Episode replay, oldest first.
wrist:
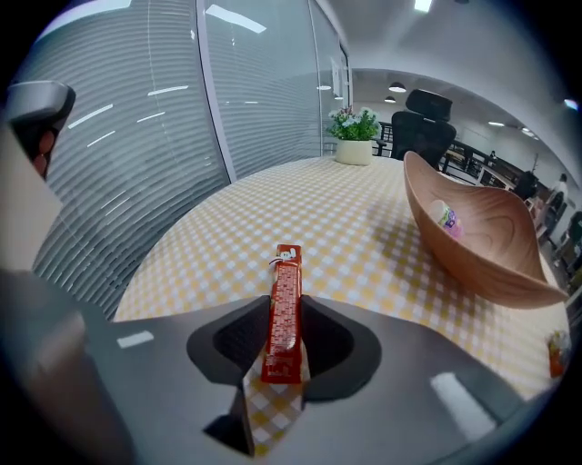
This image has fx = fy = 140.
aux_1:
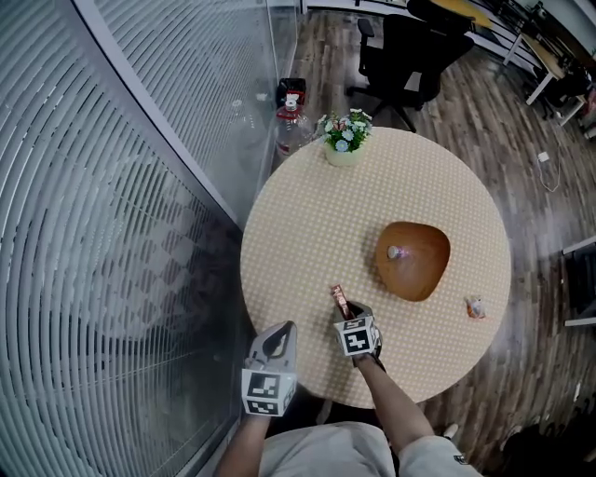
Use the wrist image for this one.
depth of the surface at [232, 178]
20.2 inches
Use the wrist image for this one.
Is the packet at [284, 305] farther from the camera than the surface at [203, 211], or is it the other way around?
the surface at [203, 211]
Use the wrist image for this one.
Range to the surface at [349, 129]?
13.3 inches
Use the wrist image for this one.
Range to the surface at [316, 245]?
6.6 inches
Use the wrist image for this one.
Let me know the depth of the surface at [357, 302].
4.3 inches
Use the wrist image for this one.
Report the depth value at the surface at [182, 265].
6.4 inches
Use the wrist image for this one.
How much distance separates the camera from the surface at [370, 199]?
9.3 inches
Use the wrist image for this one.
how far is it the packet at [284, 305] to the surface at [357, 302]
2.6 inches
